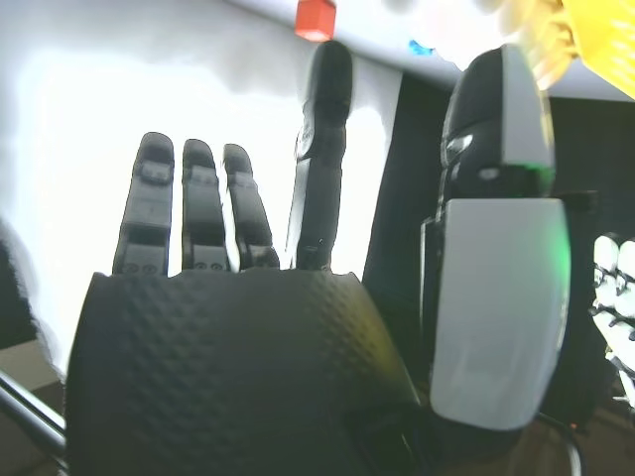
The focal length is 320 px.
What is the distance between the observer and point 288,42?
462 mm

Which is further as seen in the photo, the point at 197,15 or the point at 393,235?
the point at 393,235

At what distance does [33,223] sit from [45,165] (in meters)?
0.06

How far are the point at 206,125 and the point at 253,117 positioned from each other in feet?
0.25

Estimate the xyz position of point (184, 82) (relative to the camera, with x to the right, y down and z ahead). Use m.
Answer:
(-0.164, -0.210, 0.374)

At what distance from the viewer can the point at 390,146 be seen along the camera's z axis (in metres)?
0.83

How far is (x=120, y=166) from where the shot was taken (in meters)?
0.35

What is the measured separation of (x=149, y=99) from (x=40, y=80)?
0.334ft

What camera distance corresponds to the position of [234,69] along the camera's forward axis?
415 mm

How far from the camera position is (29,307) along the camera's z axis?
0.34 meters

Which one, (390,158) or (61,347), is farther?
(390,158)

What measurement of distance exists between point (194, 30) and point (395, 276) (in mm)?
738

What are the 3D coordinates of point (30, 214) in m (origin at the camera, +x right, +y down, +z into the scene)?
(-0.298, -0.042, 0.310)

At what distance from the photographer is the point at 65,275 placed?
34.6 centimetres

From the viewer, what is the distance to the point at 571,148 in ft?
2.43

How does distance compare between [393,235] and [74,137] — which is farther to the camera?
[393,235]

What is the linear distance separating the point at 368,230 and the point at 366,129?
277 millimetres

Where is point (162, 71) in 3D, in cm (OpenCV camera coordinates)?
(-18.2, -21.3, 35.5)

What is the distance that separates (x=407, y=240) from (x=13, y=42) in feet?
2.70

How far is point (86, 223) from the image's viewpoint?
346mm

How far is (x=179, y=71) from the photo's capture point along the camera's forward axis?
14.48 inches
